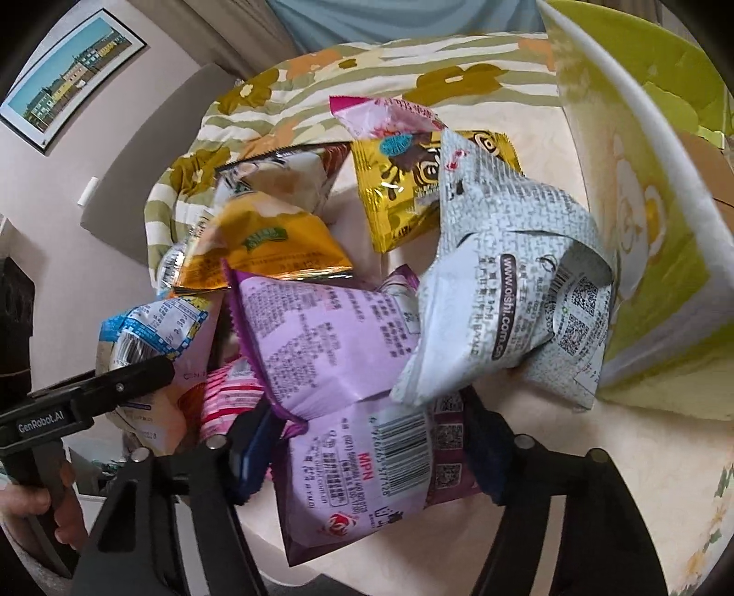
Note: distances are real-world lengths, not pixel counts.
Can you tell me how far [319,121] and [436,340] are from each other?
0.798m

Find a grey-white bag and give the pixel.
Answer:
(496, 294)

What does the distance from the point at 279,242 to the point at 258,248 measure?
1.3 cm

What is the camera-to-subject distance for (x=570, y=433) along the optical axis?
117 mm

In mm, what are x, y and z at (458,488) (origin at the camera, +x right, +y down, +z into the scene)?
(35, 67, 91)

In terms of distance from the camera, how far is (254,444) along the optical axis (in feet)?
0.237

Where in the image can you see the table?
[650,466]

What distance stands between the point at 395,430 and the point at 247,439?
46mm

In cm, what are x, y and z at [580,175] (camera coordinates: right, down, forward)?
(16.2, -10.6, 15.1)

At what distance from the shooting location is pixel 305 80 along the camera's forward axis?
750 mm

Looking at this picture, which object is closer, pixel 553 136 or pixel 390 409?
pixel 390 409

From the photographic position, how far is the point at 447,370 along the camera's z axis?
0.252 feet

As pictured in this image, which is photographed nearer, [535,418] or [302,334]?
[302,334]

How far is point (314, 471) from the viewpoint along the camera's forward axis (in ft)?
0.259

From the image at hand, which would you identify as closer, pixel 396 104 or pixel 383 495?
pixel 383 495

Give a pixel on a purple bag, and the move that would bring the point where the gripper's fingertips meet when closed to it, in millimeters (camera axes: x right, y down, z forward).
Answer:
(363, 477), offset (-3, 15, -50)

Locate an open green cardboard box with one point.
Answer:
(642,193)

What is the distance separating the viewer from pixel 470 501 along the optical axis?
0.400ft

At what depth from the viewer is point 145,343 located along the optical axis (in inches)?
4.55

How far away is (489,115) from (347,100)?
0.440 ft

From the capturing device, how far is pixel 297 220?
145 millimetres
